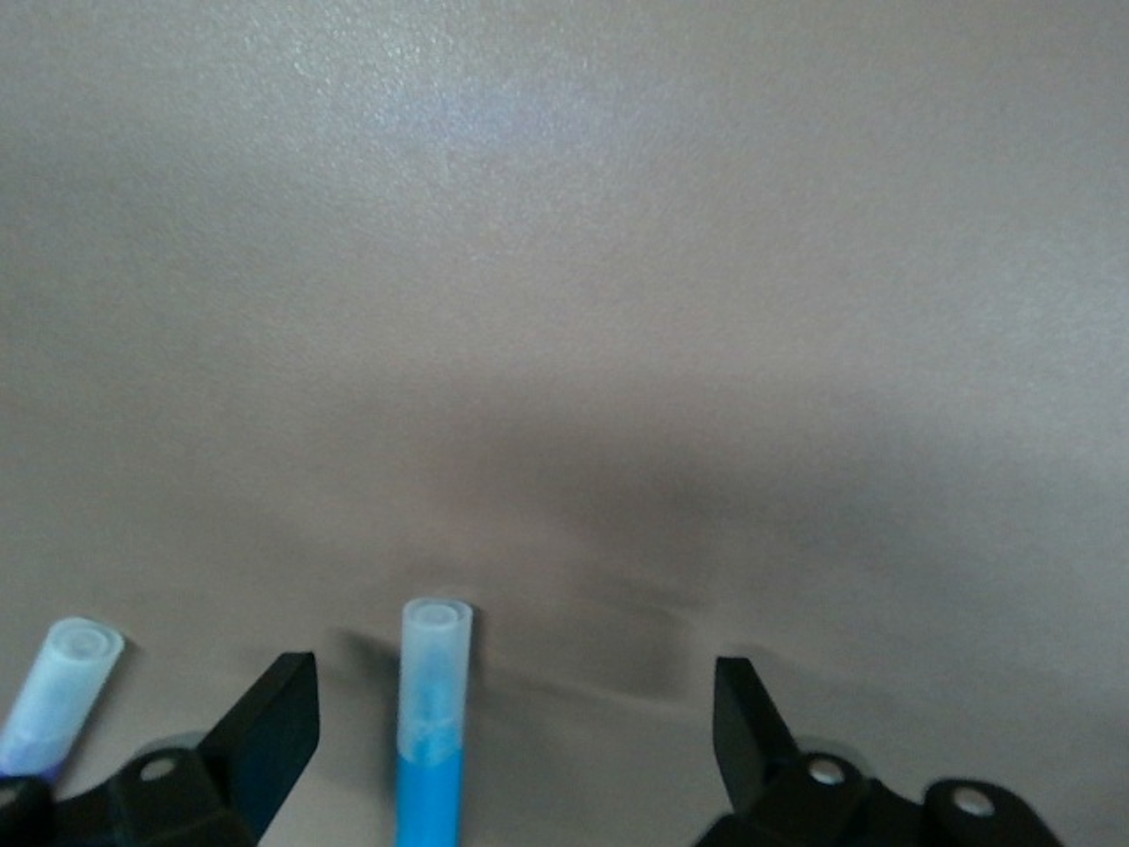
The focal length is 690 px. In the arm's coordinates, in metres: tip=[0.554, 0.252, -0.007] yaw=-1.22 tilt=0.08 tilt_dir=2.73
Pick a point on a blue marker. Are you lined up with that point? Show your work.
Blue marker: pixel (429, 724)
Spot straight below the gripper: (523, 674)
Offset right in the picture ≈ -0.021 m
Offset up in the picture ≈ -0.007 m
Picture right, in the arm's axes = (cos(yaw), sin(yaw)) = (cos(-1.22), sin(-1.22)) = (0.344, -0.939)
Picture up, in the arm's axes = (-sin(yaw), cos(yaw)) = (0.939, 0.344)
Move = offset right × picture right + offset up × picture up = -0.021 × (0.344, -0.939) + (-0.007) × (0.939, 0.344) = (-0.014, 0.017) m
Target = tip + move = (0.554, 0.252) + (-0.014, 0.017) = (0.540, 0.269) m
Length of the move = √((-0.014)² + 0.017²) = 0.022 m
Lined up (within 0.02 m)? 0.022 ≥ 0.02, so no
